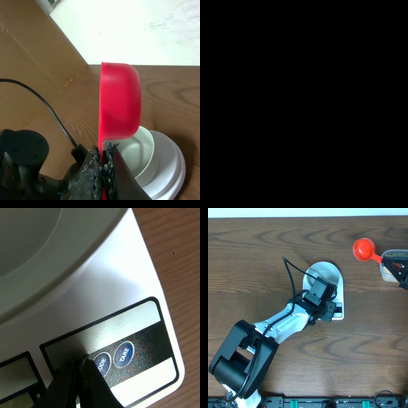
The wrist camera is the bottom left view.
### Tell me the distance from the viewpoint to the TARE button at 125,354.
The TARE button at 125,354 sits 102 mm from the camera.

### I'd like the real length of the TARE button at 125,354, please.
End to end, the TARE button at 125,354 spans about 16 mm.

